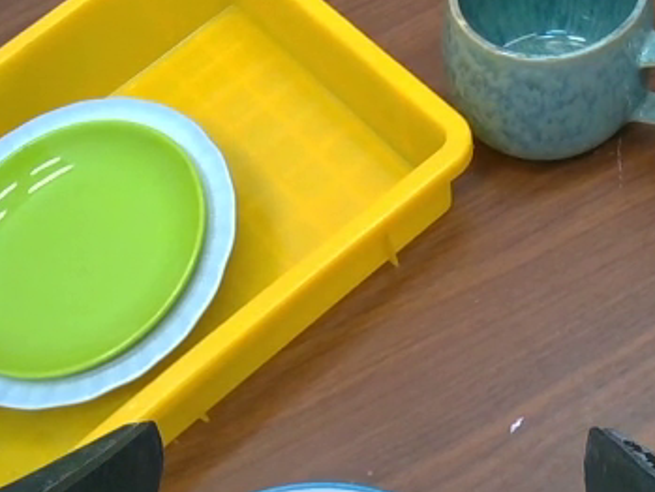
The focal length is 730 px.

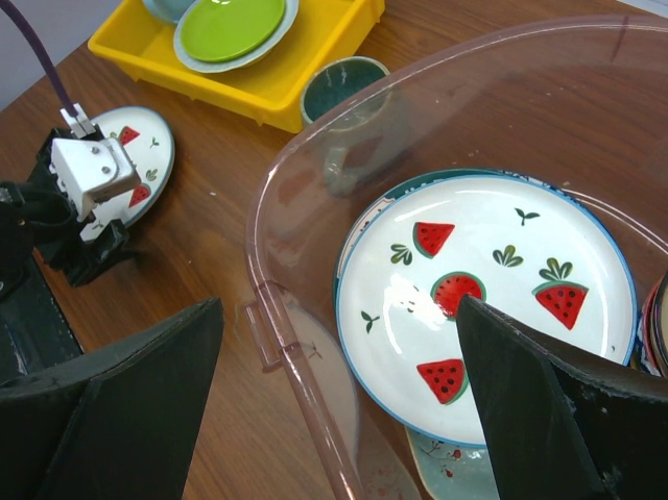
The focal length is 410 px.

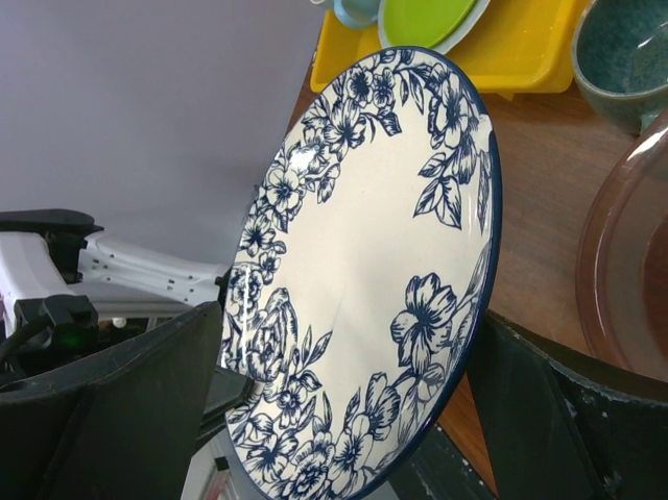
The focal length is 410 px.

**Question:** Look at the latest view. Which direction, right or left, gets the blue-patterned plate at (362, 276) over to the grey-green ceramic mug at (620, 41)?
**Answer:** right

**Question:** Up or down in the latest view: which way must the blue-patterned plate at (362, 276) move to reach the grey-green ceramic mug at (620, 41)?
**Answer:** up

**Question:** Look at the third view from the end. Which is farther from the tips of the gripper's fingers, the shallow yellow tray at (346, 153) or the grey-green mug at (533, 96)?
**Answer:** shallow yellow tray

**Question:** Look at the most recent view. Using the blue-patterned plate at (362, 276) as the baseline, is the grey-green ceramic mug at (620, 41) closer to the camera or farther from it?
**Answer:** farther

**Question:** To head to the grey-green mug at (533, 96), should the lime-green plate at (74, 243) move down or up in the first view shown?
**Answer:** up

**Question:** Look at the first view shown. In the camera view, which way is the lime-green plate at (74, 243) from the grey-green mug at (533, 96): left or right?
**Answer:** left

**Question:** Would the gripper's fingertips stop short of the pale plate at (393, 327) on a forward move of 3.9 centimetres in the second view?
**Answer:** Yes

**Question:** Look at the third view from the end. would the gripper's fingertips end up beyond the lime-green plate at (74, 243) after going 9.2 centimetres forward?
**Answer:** No

